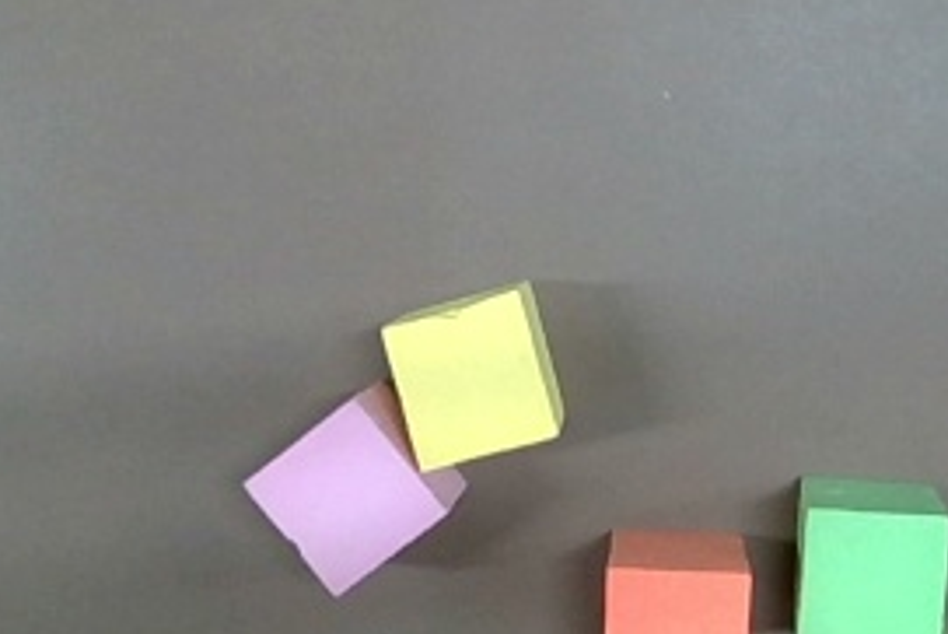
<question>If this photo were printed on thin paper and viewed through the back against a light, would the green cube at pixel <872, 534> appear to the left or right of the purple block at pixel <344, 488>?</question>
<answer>Left</answer>
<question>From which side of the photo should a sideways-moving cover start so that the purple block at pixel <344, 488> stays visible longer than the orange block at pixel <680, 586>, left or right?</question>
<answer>Right</answer>
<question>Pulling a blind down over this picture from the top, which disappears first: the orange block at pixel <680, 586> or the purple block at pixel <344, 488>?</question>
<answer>The purple block</answer>
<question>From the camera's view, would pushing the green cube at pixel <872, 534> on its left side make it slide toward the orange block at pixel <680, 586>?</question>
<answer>No</answer>
